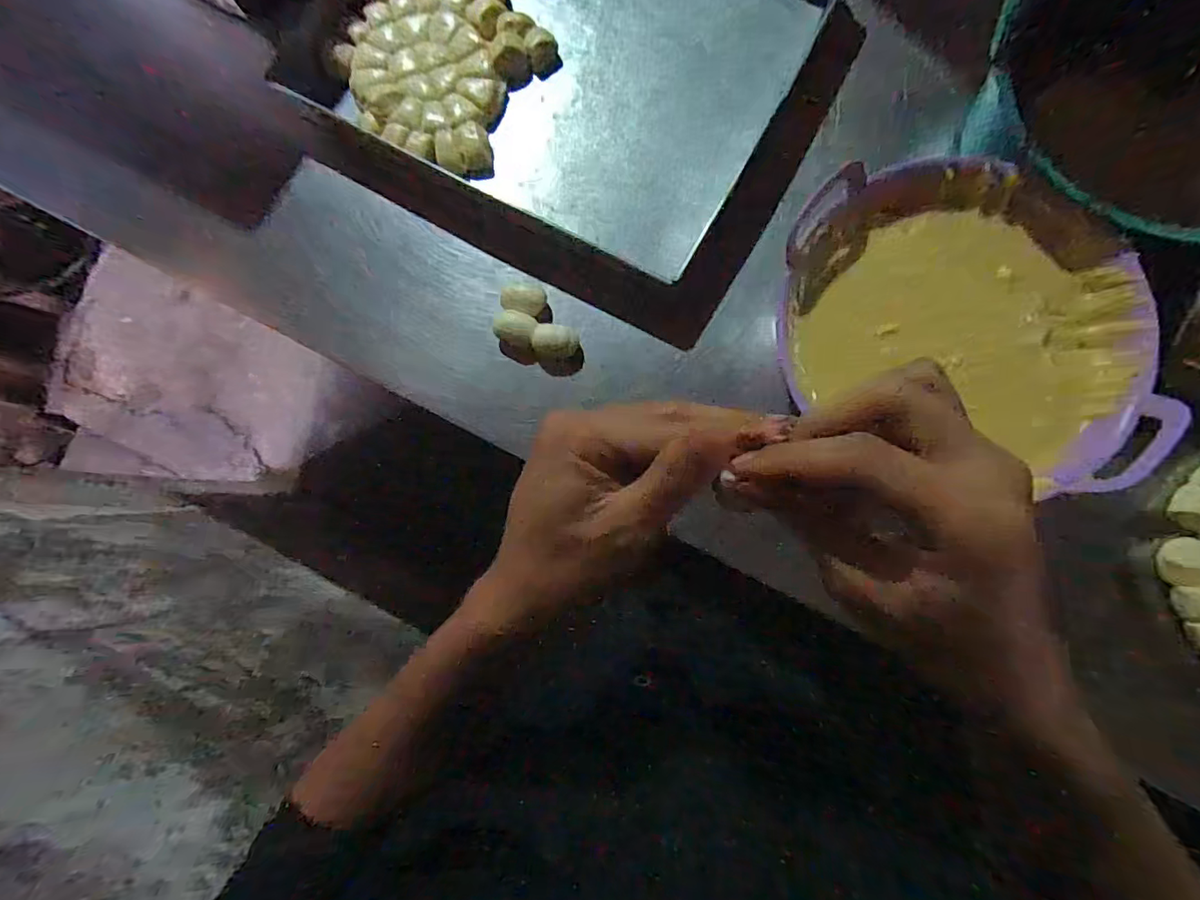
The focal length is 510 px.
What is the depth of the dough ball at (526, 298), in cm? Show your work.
Edges: (500, 292), (548, 304)
True size: about 5.3 cm
Size in the image = sqrt((548 - 500)^2 + (304 - 292)^2) = 49 px
Distance from the camera = focal length * true size / size in the image = 510 * 5.3 / 49 = 55.2 cm
